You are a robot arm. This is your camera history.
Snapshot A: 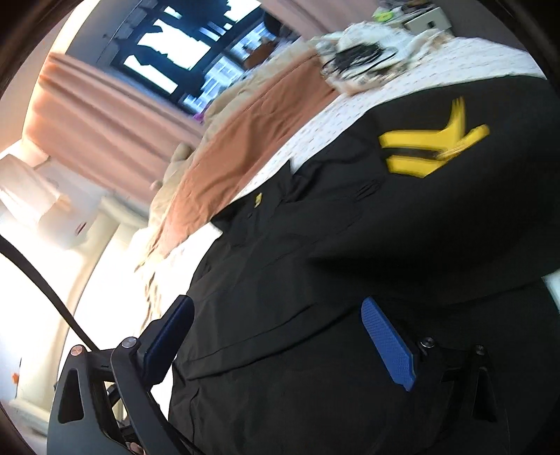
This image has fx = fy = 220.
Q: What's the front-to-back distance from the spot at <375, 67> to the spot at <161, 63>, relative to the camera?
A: Taking the spot at <375, 67> as the reference, the spot at <161, 63> is farther away by 0.830 m.
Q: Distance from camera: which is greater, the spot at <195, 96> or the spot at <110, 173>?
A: For the spot at <195, 96> versus the spot at <110, 173>, the deeper object is the spot at <195, 96>.
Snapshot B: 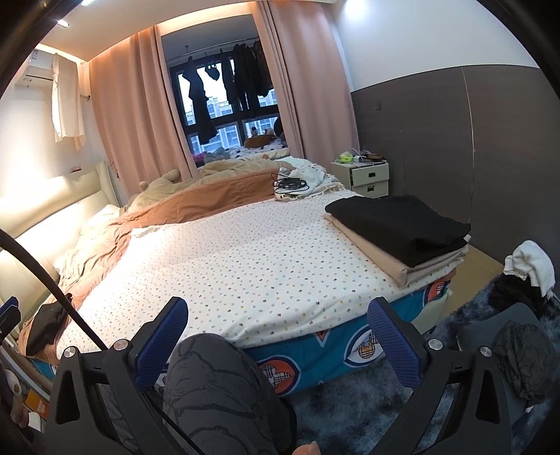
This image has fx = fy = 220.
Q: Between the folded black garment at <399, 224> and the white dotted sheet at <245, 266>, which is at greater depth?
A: Given the folded black garment at <399, 224> and the white dotted sheet at <245, 266>, the farther one from the lens is the white dotted sheet.
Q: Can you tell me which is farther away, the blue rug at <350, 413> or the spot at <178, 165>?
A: Of the blue rug at <350, 413> and the spot at <178, 165>, the camera is farther from the spot at <178, 165>.
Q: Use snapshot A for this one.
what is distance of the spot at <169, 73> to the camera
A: The distance from the camera to the spot at <169, 73> is 1.242 m.
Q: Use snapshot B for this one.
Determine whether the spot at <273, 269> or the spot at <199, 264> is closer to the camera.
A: Looking at the spot at <273, 269> and the spot at <199, 264>, what sits nearer the lens is the spot at <273, 269>.
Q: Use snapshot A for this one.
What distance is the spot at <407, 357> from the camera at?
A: From where the picture was taken, the spot at <407, 357> is about 0.062 m away.
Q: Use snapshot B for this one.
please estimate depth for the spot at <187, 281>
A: Looking through the camera, the spot at <187, 281> is about 0.509 m away.
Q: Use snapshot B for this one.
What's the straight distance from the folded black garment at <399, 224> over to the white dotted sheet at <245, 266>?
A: The folded black garment at <399, 224> and the white dotted sheet at <245, 266> are 0.360 m apart.
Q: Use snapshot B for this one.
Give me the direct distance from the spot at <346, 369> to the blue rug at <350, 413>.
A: The Euclidean distance from the spot at <346, 369> to the blue rug at <350, 413> measures 0.167 m.
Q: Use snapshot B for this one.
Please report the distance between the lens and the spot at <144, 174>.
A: From the look of it, the spot at <144, 174> is 1.370 m from the camera.
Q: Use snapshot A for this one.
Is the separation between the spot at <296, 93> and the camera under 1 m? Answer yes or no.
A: Yes
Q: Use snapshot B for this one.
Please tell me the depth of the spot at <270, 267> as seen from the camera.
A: The spot at <270, 267> sits 0.503 m from the camera.
